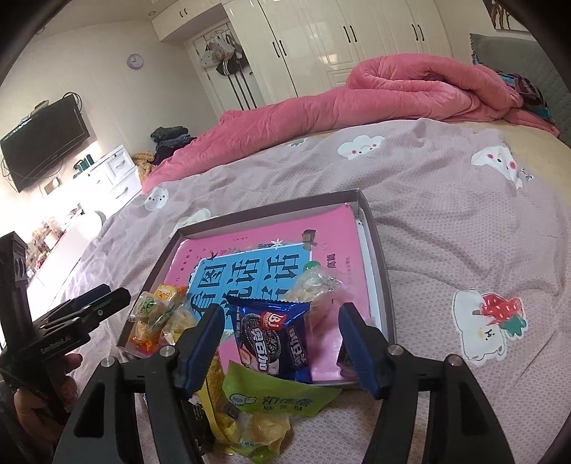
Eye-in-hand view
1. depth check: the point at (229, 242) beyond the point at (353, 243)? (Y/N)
Y
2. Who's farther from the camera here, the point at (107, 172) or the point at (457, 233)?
The point at (107, 172) is deeper.
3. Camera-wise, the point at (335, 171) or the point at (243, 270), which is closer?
I'd say the point at (243, 270).
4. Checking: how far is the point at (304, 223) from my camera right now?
29.0 cm.
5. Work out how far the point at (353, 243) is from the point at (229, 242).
18.0 cm or so.
